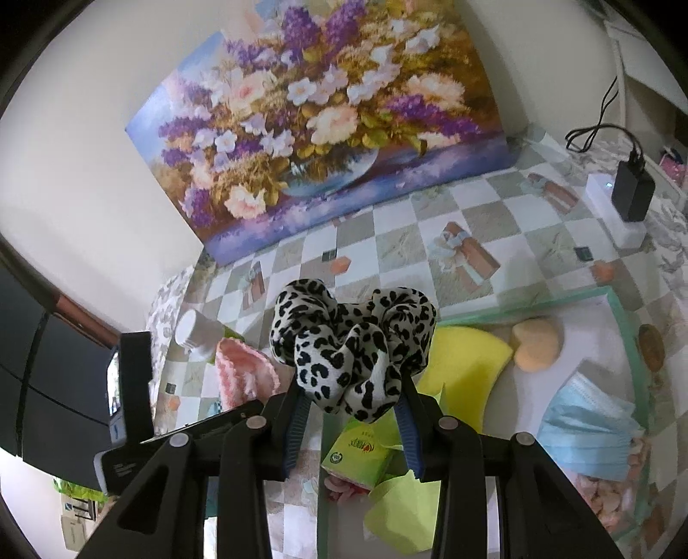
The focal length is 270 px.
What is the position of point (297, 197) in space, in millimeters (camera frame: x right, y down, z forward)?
(-84, -175, 407)

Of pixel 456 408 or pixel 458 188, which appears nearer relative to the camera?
pixel 456 408

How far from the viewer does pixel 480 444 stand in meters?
0.063

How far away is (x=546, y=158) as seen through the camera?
290 mm

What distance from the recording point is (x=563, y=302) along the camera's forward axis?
183mm

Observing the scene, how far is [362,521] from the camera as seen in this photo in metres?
0.182

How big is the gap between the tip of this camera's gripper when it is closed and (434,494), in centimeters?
10.4

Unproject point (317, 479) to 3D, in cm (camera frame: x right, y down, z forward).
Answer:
(-3.2, 18.0, 22.6)

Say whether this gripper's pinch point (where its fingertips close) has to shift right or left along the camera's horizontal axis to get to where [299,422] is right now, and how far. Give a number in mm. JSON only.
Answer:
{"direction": "left", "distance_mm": 19}

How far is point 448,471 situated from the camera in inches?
2.20

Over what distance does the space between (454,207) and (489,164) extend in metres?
0.110

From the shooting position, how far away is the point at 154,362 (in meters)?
0.492

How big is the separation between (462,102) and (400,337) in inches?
14.27

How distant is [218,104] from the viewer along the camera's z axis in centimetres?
28.9

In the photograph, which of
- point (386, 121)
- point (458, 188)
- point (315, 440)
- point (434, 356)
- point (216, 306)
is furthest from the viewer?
point (216, 306)

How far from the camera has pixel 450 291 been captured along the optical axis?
26.7 cm

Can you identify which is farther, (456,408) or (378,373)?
(456,408)

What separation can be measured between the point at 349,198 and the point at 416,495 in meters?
0.398

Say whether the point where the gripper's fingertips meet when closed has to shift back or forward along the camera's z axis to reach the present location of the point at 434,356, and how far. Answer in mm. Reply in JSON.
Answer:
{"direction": "forward", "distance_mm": 82}

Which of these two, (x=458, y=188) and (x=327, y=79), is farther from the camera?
(x=458, y=188)

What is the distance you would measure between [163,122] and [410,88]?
0.417 meters

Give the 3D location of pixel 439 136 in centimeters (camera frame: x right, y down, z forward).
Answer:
(13.0, -24.0, 31.0)

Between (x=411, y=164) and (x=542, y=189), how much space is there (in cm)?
19.9

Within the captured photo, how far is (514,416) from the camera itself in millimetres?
176

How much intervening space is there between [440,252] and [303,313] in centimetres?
24.1

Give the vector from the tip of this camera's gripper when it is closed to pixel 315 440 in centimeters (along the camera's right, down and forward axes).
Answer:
(-3.6, 10.8, 12.0)

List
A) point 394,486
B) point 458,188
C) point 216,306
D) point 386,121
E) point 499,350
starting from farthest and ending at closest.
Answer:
point 216,306
point 458,188
point 386,121
point 499,350
point 394,486
